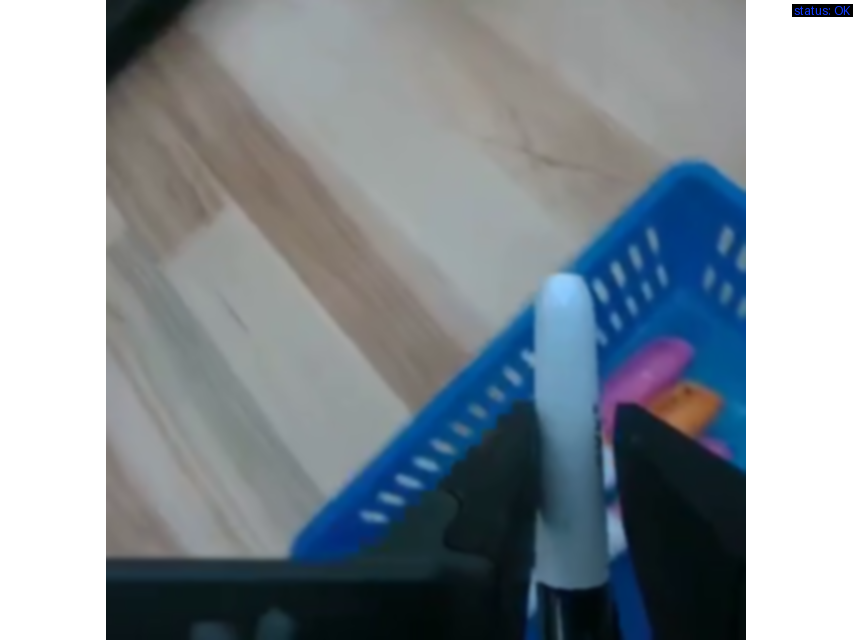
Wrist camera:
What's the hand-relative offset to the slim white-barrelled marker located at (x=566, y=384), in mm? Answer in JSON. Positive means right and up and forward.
{"right_mm": -2, "up_mm": 10, "forward_mm": -5}
